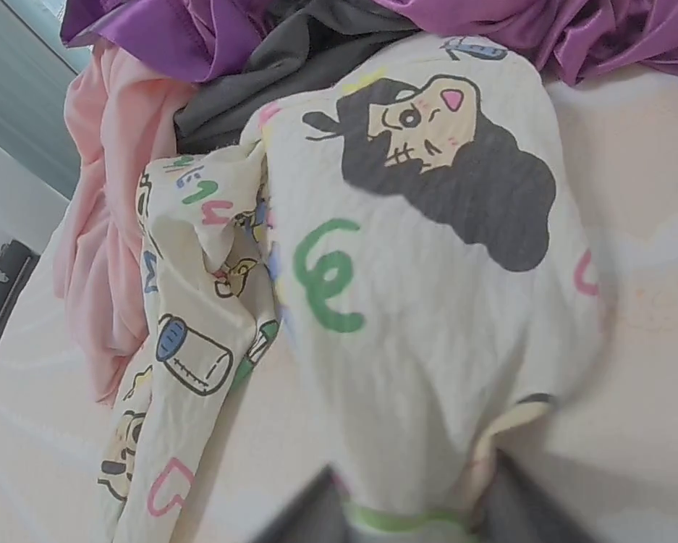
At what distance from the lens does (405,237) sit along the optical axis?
76 mm

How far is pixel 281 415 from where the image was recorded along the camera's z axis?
0.429 feet

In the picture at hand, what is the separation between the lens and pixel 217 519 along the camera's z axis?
125 millimetres

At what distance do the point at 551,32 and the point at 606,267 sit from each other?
9.4 cm

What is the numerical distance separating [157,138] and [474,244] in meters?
0.136

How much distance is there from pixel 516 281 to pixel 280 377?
99 mm

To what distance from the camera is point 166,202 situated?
0.397 ft

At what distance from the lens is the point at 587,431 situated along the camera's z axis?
0.072 metres

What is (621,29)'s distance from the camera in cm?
10.1

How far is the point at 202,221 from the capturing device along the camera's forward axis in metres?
0.119

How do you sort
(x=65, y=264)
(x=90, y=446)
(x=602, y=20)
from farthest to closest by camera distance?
(x=90, y=446)
(x=65, y=264)
(x=602, y=20)

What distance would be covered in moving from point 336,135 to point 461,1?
7.6 centimetres

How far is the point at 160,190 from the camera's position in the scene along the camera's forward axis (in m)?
0.124

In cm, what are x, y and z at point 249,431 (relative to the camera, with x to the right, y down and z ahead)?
(-3.5, 6.0, 13.7)

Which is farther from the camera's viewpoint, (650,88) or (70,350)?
(70,350)

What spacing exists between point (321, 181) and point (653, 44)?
13.5 cm

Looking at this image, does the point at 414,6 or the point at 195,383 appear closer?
the point at 414,6

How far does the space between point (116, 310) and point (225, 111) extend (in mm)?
116

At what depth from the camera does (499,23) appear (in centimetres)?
11.1

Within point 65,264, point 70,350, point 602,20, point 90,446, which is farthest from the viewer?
point 70,350

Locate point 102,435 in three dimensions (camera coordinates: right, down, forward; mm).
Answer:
(-155, 103, 215)

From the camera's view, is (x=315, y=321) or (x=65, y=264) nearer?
(x=315, y=321)

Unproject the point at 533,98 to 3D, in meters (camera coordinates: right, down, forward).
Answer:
(0.052, -0.048, 0.088)
